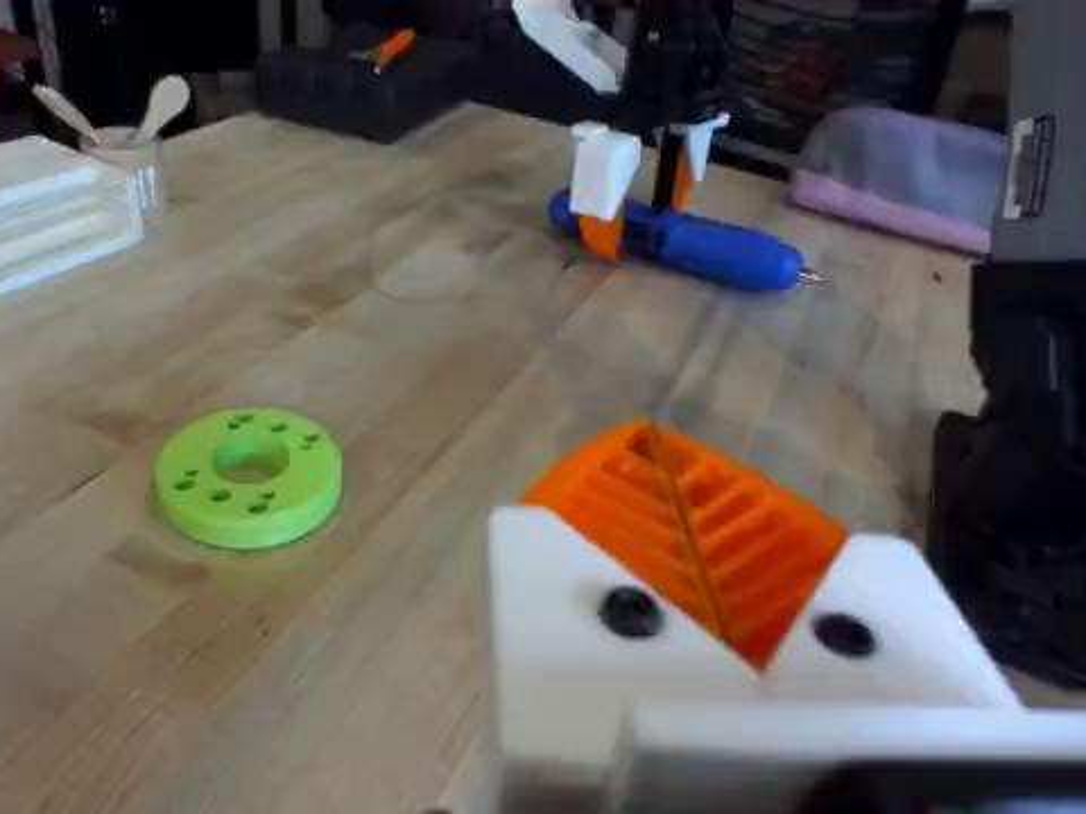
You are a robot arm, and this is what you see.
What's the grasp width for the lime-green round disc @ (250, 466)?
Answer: About 8.7cm
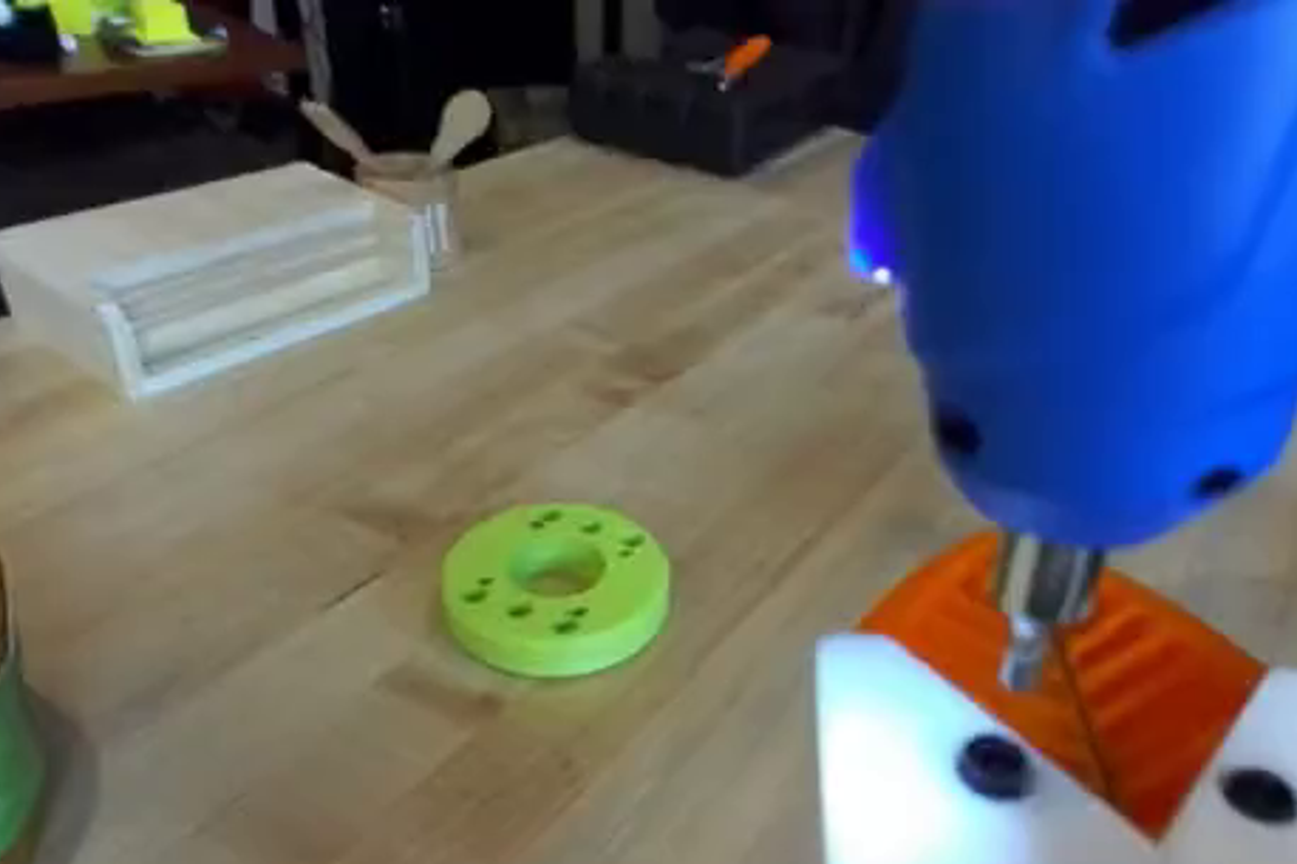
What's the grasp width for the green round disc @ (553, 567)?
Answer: About 8.6cm
